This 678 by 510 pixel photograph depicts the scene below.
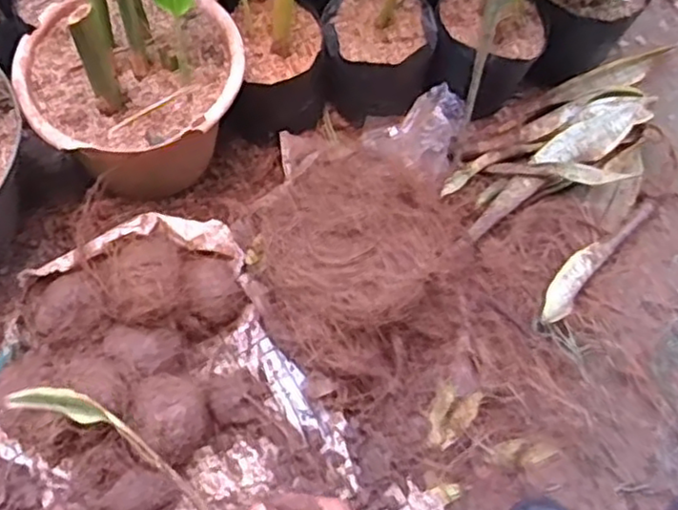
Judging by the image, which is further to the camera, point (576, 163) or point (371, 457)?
point (576, 163)

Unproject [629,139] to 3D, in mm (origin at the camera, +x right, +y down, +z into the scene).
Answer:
(429, -175, 1069)

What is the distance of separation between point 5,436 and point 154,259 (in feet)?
0.87

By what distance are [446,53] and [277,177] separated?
0.988 ft

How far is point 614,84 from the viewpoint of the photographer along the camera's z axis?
1.09 meters

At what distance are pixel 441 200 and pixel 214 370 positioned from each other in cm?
38.0

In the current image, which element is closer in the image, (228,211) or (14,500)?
(14,500)

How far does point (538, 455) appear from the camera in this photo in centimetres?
89.9

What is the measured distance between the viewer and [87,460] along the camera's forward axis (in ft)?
2.63

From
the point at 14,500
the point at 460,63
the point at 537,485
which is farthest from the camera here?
the point at 460,63

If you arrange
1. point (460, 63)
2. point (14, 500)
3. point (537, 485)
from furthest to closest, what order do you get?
1. point (460, 63)
2. point (537, 485)
3. point (14, 500)

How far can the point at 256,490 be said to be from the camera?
842 mm

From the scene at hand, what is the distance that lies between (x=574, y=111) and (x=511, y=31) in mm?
167

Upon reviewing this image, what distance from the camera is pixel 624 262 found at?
99.7cm

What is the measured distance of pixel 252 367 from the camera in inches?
34.75

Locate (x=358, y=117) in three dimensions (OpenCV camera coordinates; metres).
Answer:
(0.027, -0.209, 1.045)

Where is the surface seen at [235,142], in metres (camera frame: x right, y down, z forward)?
(-0.158, -0.170, 1.028)

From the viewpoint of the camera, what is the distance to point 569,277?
0.91 m

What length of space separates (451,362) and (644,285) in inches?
11.92

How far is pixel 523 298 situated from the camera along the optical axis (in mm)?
907

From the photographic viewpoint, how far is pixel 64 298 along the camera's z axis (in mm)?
814

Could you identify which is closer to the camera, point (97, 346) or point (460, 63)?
point (97, 346)

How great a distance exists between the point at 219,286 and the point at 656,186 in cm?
65.1
